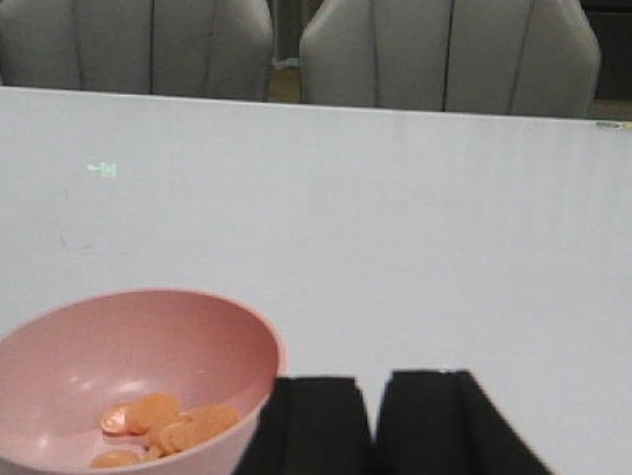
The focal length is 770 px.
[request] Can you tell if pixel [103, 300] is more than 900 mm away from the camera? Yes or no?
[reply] no
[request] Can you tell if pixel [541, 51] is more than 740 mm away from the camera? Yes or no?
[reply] yes
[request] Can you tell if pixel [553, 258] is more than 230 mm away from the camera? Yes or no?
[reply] yes
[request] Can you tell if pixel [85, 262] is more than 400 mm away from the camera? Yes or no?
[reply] yes
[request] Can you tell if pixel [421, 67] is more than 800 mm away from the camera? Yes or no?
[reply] yes
